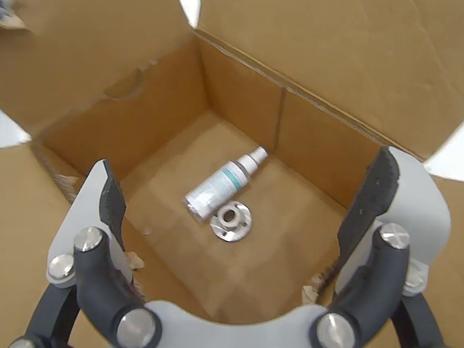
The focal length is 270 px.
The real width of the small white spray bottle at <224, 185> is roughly 4.1 cm.
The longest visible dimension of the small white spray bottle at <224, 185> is 13.7 cm.
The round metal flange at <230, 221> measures 5.5 cm across.
